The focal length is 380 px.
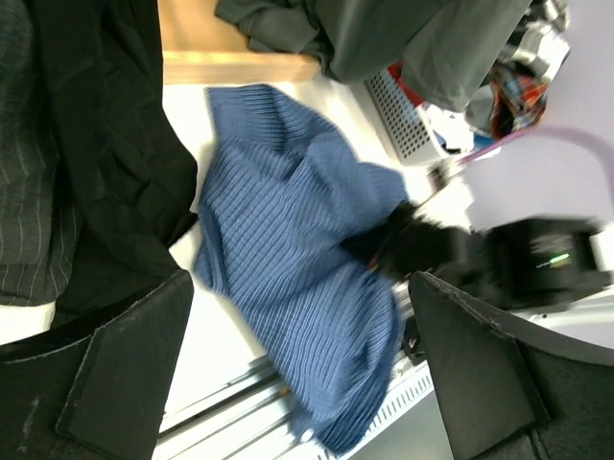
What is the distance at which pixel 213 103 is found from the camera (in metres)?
0.527

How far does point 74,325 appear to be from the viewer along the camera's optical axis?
0.299 feet

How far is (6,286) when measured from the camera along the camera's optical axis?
0.321 m

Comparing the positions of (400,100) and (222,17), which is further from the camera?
(400,100)

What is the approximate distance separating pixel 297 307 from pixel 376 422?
0.234 metres

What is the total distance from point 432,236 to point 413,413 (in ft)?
1.181

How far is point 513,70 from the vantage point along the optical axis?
655 millimetres

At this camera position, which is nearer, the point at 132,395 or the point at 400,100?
the point at 132,395

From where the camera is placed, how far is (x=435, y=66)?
0.449 meters

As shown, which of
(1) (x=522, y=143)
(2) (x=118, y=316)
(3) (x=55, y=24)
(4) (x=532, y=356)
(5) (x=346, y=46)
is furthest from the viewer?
(1) (x=522, y=143)

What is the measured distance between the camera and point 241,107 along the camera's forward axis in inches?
21.37

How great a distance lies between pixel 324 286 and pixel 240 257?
10.3 centimetres

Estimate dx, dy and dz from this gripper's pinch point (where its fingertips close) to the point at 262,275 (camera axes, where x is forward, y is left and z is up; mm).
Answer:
(273, 50, -28)

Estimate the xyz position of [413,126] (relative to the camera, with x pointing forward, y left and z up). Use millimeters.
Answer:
(684, -192, 195)

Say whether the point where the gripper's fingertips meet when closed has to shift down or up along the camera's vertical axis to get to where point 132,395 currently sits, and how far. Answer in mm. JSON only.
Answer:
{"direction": "down", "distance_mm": 24}

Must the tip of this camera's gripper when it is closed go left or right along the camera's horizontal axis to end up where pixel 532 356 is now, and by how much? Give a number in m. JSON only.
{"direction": "right", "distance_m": 0.046}

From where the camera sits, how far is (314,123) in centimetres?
56.4

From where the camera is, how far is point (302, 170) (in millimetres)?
481

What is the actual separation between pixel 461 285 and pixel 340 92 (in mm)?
499

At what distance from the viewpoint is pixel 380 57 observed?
541 mm

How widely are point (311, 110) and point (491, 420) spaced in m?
0.543

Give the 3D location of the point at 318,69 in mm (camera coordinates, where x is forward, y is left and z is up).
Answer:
(647, -18, 285)

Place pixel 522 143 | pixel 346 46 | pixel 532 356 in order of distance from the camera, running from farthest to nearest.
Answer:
pixel 522 143
pixel 346 46
pixel 532 356

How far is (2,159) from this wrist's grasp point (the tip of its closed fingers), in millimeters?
188

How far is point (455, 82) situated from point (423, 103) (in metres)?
0.231

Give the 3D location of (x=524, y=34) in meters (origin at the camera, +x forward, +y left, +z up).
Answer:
(0.618, -0.361, 0.334)

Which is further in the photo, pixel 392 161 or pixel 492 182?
pixel 492 182
